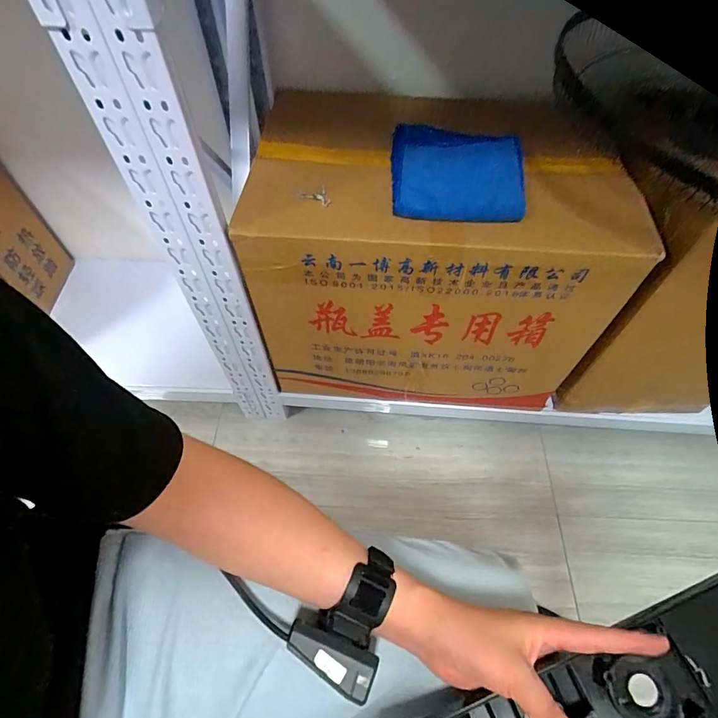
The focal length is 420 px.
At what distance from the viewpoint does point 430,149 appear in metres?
0.633

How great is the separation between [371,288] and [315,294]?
0.293 feet

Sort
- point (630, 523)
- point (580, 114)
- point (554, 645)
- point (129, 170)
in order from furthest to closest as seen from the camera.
point (630, 523) > point (580, 114) > point (129, 170) > point (554, 645)

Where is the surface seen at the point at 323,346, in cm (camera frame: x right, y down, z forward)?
(-6.6, -2.4, 78.4)

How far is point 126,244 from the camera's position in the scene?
3.930 ft

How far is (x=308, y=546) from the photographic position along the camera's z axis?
320mm

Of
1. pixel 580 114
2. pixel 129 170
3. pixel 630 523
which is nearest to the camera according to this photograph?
pixel 129 170

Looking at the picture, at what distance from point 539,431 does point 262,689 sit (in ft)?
2.866

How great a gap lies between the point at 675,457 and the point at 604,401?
1.075 feet

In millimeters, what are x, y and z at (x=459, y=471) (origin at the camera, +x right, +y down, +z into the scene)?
(239, 269, 1009)

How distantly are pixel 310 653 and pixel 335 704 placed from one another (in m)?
0.073

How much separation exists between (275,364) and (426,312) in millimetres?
352

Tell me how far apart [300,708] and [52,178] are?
1283mm

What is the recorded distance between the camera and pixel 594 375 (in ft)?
2.642

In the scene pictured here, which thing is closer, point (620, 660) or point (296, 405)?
point (620, 660)

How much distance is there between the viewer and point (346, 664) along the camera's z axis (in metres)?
0.311

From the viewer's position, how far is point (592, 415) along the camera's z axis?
93.4 centimetres

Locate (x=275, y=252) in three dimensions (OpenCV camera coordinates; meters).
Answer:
(-0.118, -0.150, 0.594)

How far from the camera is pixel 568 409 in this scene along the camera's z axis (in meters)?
0.920

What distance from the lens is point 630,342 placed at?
0.713 metres

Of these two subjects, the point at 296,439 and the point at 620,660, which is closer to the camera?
the point at 620,660

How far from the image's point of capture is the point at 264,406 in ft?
3.366

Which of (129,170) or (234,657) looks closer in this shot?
(234,657)
